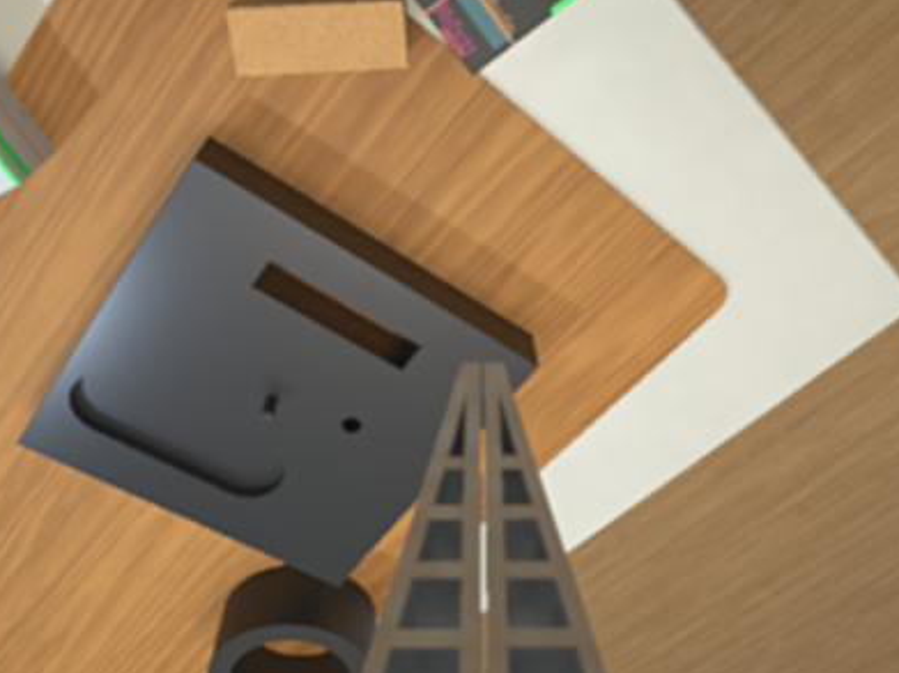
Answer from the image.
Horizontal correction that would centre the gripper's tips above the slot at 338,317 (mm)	132 mm
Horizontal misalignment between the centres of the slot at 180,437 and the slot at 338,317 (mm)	116 mm
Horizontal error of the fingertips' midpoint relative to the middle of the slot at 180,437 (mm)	242 mm
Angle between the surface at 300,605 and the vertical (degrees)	0°
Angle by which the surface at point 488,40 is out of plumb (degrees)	90°
